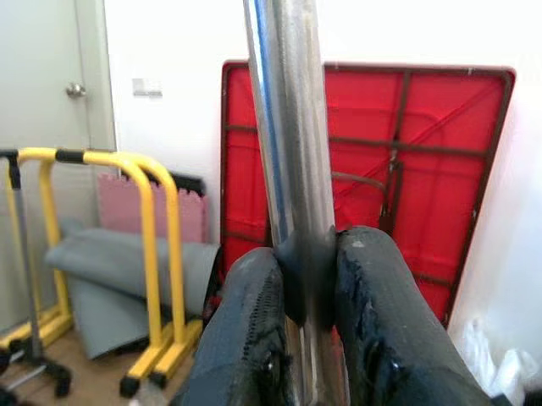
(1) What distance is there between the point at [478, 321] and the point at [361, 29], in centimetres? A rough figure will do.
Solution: roughly 101 cm
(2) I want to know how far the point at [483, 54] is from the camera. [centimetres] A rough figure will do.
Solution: It's about 94 cm away.
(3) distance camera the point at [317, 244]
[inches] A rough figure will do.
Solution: The point at [317, 244] sits about 3 in away.
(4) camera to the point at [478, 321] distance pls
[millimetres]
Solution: 1142 mm from the camera.
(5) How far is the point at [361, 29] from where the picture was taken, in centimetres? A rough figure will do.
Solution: 102 cm.
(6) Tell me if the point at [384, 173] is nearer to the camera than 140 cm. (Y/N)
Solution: Y.
